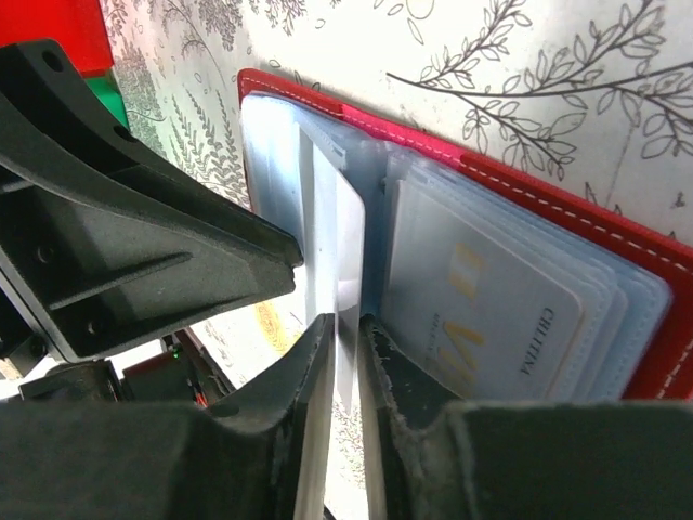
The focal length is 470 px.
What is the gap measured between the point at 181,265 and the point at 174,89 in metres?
0.147

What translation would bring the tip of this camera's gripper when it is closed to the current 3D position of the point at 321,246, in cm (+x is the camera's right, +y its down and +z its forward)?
(-0.8, -2.4, 0.0)

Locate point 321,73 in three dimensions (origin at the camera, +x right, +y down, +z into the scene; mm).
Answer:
(-8, -56, 141)

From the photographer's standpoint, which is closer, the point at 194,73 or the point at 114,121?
the point at 114,121

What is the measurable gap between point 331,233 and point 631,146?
3.15 inches

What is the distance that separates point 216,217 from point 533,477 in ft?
0.493

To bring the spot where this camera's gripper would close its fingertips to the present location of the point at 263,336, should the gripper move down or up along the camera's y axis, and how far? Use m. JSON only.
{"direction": "down", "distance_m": 0.024}

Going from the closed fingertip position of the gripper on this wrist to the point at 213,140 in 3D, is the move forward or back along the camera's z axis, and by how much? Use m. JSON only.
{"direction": "forward", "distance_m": 0.087}

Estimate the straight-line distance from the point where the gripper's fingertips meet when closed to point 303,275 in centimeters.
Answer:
3.5

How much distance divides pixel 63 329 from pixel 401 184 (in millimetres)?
123

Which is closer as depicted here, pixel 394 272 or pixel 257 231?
pixel 394 272

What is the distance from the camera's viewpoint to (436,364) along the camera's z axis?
12.0 centimetres

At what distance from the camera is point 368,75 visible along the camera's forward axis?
0.409 feet

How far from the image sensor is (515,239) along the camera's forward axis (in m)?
0.089

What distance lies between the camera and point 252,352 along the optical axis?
0.302 m

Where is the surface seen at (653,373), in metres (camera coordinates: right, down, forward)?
(0.053, 0.020, 0.080)

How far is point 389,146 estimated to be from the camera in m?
0.120

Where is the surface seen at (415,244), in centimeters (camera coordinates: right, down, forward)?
(1.7, -0.4, 11.5)

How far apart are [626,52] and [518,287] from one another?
0.043 metres

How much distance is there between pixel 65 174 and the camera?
13.9cm

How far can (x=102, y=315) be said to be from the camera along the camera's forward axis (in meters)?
0.168

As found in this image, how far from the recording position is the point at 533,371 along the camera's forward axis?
94 millimetres

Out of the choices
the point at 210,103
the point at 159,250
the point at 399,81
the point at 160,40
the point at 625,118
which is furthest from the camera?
the point at 160,40

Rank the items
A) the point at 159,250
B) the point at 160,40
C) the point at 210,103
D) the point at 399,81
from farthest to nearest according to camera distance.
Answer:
the point at 160,40 > the point at 210,103 > the point at 159,250 > the point at 399,81

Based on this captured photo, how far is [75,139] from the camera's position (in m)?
0.161

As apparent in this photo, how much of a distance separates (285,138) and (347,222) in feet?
0.140

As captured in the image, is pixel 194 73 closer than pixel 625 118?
No
